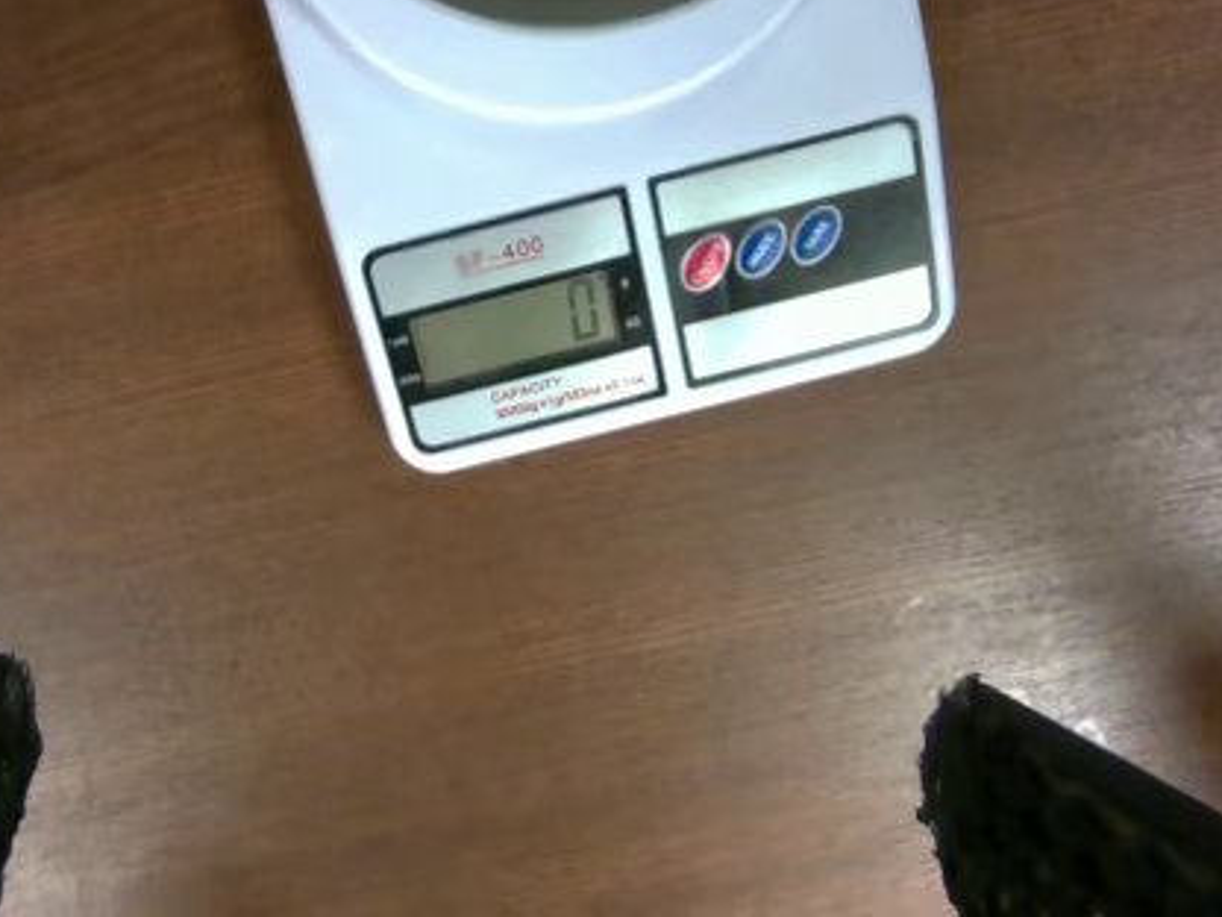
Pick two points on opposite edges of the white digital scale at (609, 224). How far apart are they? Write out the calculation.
Actual size ≈ 15.2 cm
Edge pixels: (316, 172), (920, 20)
Apparent size = √((920 - 316)² + (172 - 20)²) = 623 px
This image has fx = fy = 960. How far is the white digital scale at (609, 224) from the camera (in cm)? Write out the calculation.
Distance = focal length × actual size / apparent size = 960 × 15.2 / 623 = 23.4 cm
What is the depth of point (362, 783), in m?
0.286
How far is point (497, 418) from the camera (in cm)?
25.2
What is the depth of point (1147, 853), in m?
0.068
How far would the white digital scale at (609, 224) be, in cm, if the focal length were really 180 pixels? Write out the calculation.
Distance = focal length × actual size / apparent size = 180 × 15.2 / 623 = 4.4 cm
